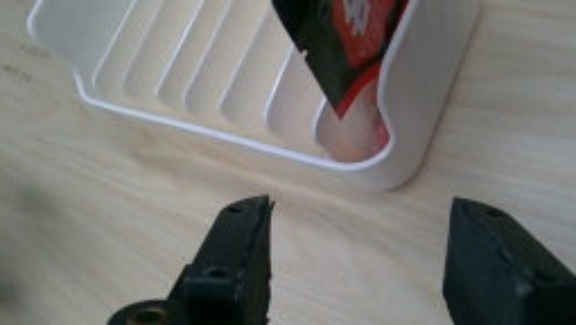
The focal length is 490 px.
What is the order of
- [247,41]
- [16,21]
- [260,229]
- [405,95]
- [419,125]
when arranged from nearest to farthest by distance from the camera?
[260,229] → [405,95] → [419,125] → [247,41] → [16,21]

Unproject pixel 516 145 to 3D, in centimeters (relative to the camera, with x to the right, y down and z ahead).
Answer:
(11.0, -0.8, 23.1)

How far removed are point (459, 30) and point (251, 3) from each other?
108mm

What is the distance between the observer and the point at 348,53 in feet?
0.529

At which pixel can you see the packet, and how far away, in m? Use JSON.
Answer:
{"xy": [358, 5], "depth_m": 0.156}

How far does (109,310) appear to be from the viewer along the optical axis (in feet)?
1.009

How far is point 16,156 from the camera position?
0.416 meters

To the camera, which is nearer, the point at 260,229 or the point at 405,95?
the point at 260,229

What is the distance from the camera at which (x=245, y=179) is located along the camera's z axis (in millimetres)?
298

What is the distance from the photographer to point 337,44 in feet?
0.505

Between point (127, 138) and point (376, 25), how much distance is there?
0.243 metres

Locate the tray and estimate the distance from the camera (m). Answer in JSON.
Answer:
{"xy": [172, 53], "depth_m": 0.280}

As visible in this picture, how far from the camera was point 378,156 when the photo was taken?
20.4 cm

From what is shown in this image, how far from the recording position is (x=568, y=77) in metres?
0.233

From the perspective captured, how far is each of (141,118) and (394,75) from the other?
0.529 ft

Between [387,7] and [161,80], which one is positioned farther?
[161,80]

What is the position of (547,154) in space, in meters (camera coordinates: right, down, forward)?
(0.121, -0.004, 0.223)

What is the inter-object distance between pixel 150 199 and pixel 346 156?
160mm

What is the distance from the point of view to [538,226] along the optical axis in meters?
0.213
